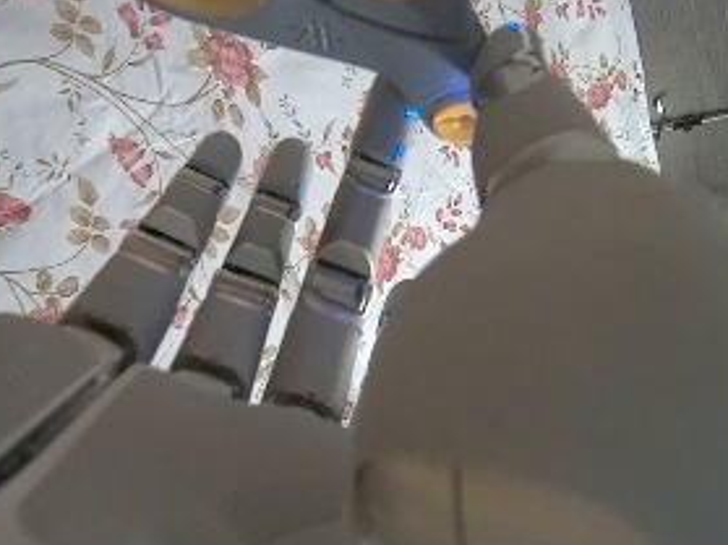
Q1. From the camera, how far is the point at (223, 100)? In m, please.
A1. The camera is 0.647m from the point at (223, 100).

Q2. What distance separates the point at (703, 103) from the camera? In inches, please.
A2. The point at (703, 103) sits about 71.9in away.

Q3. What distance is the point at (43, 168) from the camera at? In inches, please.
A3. Estimated at 21.6in.

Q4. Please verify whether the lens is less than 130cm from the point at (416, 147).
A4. yes

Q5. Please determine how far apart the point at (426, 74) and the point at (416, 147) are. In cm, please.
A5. Just about 71.7cm.

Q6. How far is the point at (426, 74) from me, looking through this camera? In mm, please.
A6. Close to 127mm.

